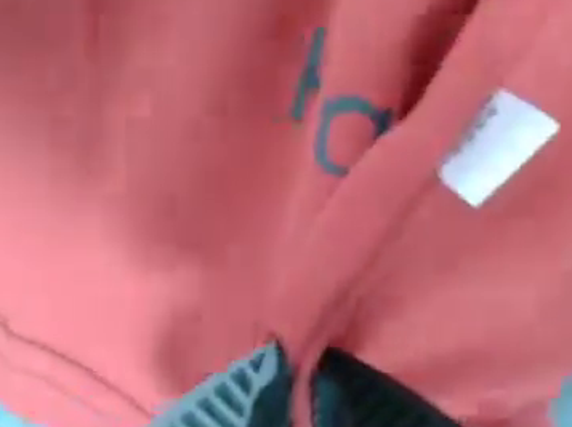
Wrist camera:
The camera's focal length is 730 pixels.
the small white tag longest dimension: 2.3 centimetres.
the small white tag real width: 1.3 centimetres.
